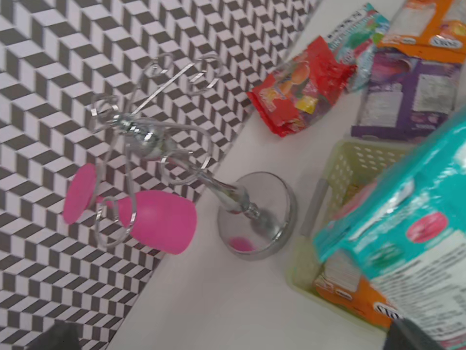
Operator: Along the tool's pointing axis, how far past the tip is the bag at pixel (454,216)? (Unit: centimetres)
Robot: 6.5
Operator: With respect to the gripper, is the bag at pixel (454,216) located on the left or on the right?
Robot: right
